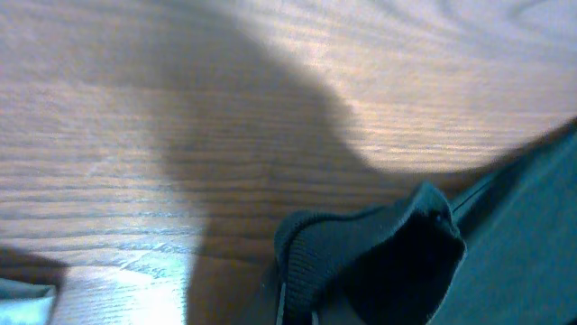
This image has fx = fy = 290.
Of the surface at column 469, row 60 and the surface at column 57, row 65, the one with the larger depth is the surface at column 469, row 60.
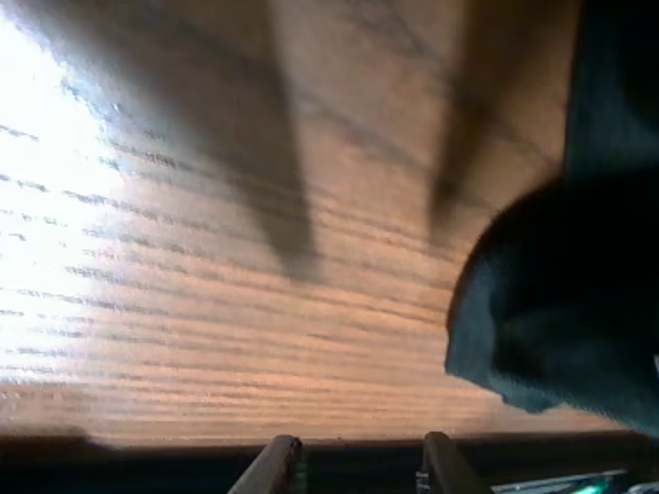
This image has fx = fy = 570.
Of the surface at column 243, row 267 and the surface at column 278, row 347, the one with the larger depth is the surface at column 278, row 347.
